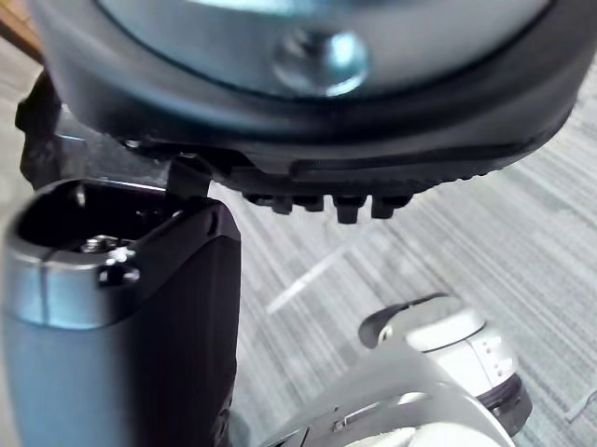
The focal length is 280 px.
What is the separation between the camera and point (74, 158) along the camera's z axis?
0.07m

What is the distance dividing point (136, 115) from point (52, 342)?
39 mm

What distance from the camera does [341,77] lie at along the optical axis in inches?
1.91

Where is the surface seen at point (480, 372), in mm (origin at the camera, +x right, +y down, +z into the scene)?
(169, 138, 269)

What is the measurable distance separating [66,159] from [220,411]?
81mm

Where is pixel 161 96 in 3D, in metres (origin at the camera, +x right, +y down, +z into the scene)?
(-0.024, -0.022, 0.047)

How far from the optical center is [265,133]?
0.172 ft

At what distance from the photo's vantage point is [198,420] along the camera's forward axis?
0.213 feet

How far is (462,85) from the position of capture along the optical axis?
0.05 metres

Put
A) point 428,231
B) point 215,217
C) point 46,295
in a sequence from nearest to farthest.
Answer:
point 46,295
point 215,217
point 428,231

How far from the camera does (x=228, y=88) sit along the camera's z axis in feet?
0.16

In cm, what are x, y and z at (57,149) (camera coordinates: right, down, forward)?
(-7.1, -2.2, 8.0)

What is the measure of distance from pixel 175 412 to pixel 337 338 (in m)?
0.56

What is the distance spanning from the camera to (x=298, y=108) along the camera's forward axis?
0.167 feet

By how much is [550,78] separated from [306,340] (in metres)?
0.61

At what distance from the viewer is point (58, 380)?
0.144 feet

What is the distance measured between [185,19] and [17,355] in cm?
5.8

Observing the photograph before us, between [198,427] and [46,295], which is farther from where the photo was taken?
[198,427]

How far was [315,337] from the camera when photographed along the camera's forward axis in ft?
1.94

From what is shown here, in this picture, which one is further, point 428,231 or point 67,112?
point 428,231

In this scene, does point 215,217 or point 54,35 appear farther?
point 215,217

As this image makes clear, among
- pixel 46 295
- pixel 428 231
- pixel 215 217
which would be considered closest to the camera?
pixel 46 295
